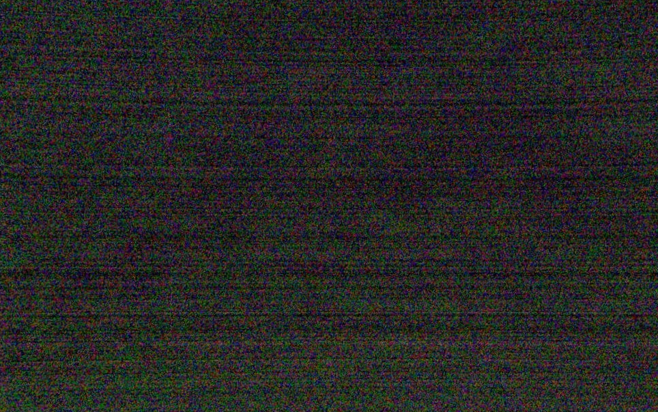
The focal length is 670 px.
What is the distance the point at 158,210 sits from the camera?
10202 millimetres

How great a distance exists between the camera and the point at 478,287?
7714mm

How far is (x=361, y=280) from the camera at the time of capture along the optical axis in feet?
28.6

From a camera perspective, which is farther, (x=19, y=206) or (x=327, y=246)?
(x=19, y=206)

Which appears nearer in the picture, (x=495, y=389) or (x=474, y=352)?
(x=495, y=389)

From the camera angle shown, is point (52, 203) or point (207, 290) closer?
point (207, 290)

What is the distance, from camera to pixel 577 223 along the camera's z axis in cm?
783

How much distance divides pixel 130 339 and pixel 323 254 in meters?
4.52

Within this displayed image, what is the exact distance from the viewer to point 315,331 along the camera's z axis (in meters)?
8.79

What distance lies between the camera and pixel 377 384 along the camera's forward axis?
23.8ft

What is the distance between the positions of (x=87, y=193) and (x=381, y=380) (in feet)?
19.9

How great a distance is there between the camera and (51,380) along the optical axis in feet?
37.0

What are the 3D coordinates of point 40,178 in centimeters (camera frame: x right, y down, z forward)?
(-500, -43, 1221)

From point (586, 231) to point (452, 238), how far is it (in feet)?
4.99

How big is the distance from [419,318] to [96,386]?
5426 mm

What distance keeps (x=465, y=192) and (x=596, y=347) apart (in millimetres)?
3173

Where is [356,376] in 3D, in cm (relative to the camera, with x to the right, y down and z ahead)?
(32, 189, 758)

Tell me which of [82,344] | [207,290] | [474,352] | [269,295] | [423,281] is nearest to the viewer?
[474,352]

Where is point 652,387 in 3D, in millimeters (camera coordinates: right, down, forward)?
(2874, 1533, 5640)

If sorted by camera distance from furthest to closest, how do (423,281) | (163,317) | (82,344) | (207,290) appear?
(82,344) → (163,317) → (207,290) → (423,281)

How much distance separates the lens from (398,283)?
27.0 feet

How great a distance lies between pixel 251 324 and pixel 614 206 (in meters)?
5.40

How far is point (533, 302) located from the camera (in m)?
7.08
